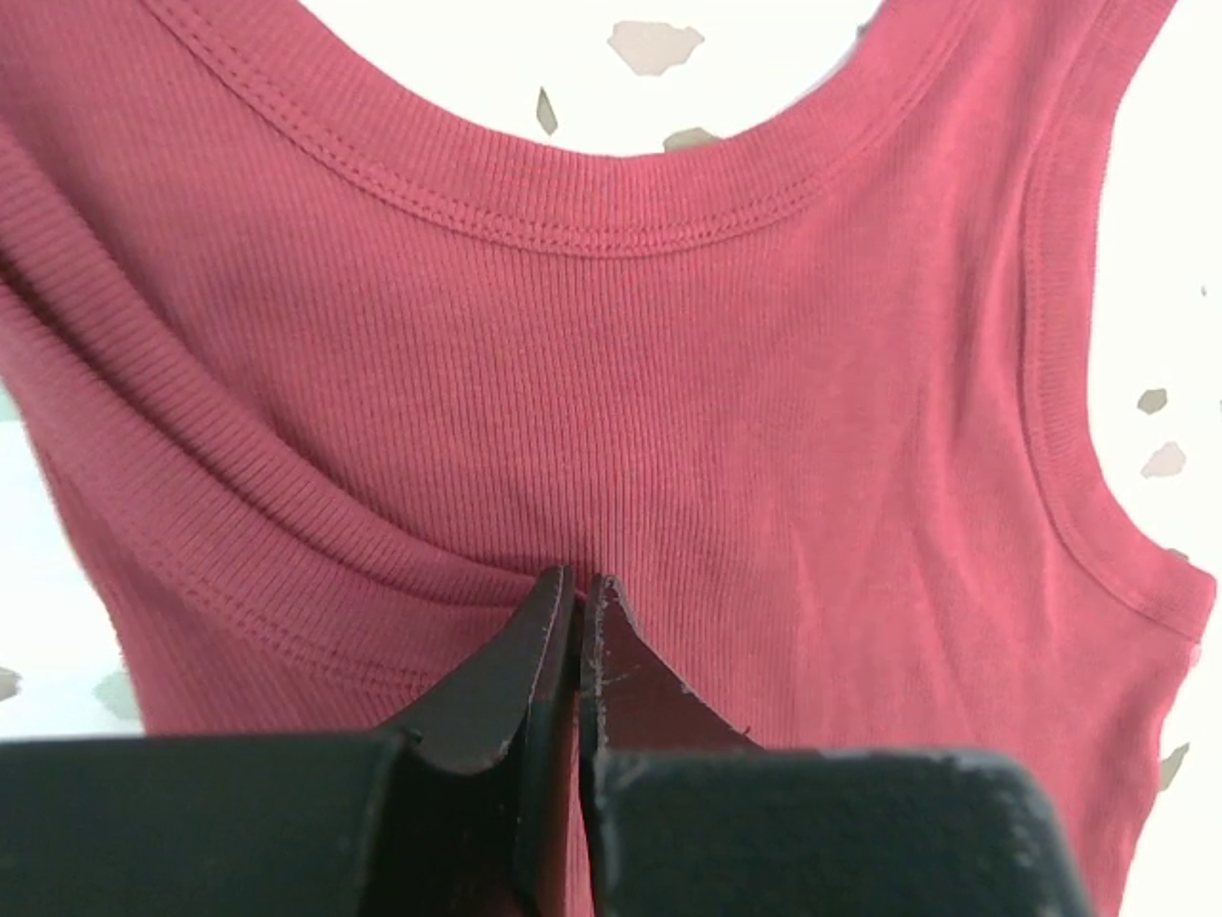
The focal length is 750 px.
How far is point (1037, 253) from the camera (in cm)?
19.5
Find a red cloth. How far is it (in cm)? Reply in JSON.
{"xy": [358, 358], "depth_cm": 14.4}
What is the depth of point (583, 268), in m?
0.154
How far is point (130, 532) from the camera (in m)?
0.133
